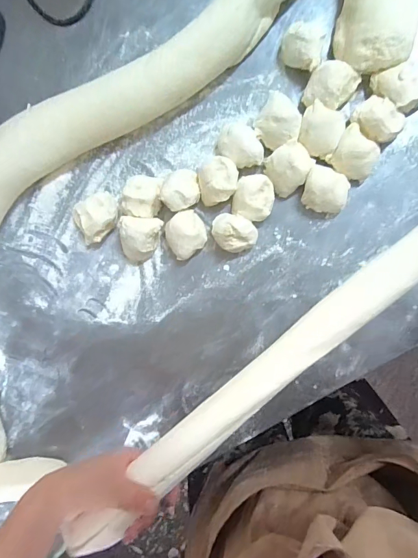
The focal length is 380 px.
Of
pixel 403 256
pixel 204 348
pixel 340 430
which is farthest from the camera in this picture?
pixel 340 430

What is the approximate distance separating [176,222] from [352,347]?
26.9 cm

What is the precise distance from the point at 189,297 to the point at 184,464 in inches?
7.98

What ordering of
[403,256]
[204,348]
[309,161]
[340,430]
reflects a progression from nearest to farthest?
[403,256]
[309,161]
[204,348]
[340,430]

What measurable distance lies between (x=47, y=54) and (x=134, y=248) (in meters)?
0.286

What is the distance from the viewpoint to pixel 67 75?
19.83 inches

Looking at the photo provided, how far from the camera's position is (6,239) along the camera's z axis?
20.87 inches

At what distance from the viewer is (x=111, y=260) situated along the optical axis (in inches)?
20.13

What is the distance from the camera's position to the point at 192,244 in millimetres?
468

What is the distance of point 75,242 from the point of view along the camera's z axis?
1.698 ft

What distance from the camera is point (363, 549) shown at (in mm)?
248

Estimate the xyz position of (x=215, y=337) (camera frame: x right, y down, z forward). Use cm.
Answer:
(0.8, 7.7, 49.8)

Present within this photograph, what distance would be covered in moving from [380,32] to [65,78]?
385mm

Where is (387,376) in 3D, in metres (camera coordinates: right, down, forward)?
(0.593, 0.323, 1.267)

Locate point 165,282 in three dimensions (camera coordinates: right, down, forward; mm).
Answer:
(-58, 5, 504)

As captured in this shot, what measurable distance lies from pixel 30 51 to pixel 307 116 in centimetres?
37.4

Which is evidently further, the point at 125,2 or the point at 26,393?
the point at 26,393

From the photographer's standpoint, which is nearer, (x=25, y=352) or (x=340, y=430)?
(x=25, y=352)

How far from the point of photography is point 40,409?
0.540 meters

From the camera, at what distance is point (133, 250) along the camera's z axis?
1.557 feet

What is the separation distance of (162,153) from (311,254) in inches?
9.09

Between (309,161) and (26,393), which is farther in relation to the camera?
(26,393)

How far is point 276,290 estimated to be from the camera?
48.6 centimetres
